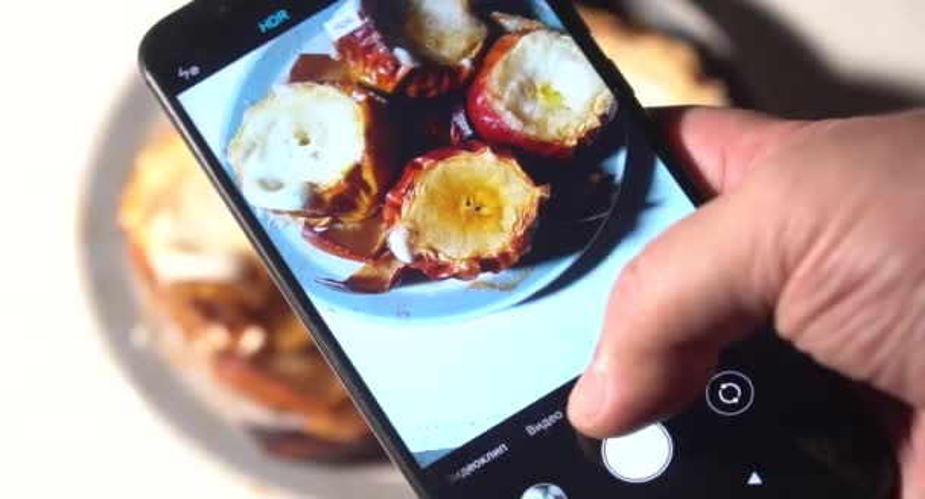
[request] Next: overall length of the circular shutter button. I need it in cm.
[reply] It's about 1.4 cm long.
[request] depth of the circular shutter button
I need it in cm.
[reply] It's 34.1 cm away.
